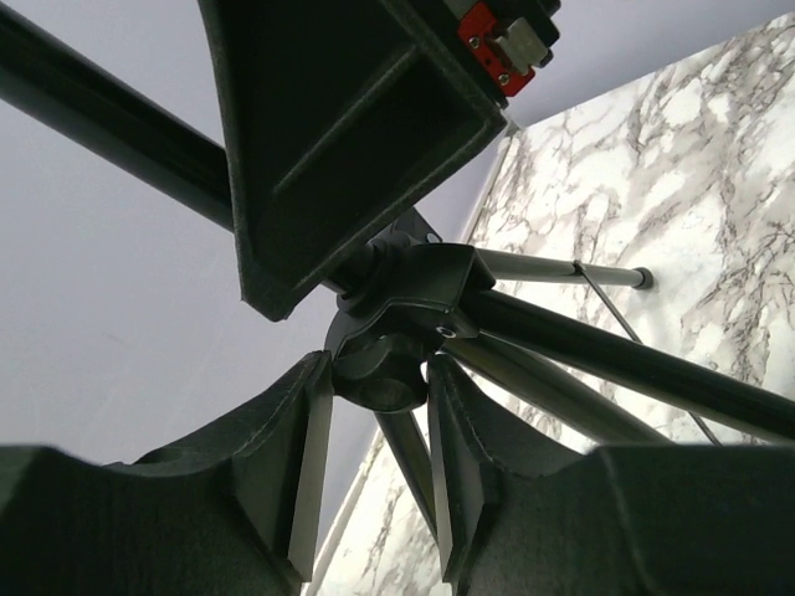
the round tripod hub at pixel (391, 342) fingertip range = 1.9 centimetres
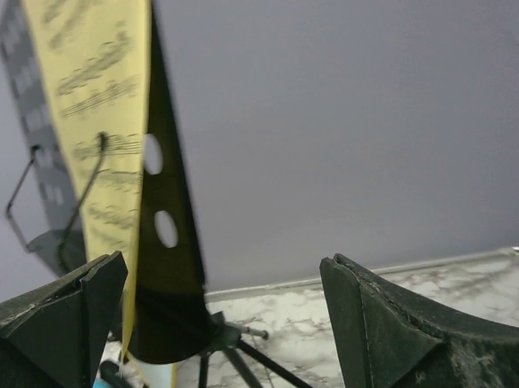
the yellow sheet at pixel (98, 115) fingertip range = 14.2 centimetres
